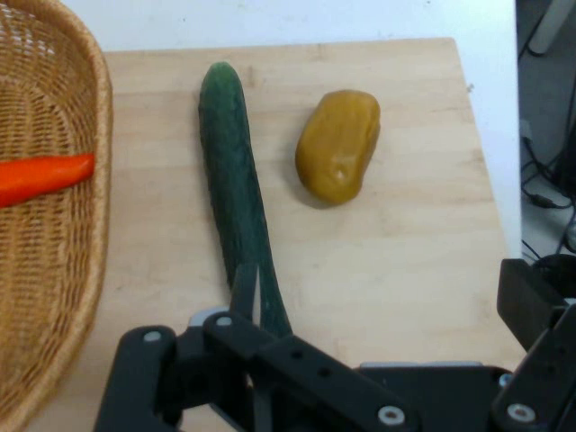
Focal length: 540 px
In the depth comparison of pixel (397, 15) and pixel (547, 106), the closer one is pixel (397, 15).
From pixel (80, 200) to pixel (397, 15) it is 34.3 cm.
The distance from the camera to pixel (80, 200) is 41.3 cm.
The camera depth at pixel (479, 318) is 39.5 cm.
The direct distance between pixel (281, 264) and pixel (130, 198) works out to 13.0 cm.
The camera sees pixel (130, 198) at a depth of 42.6 cm.
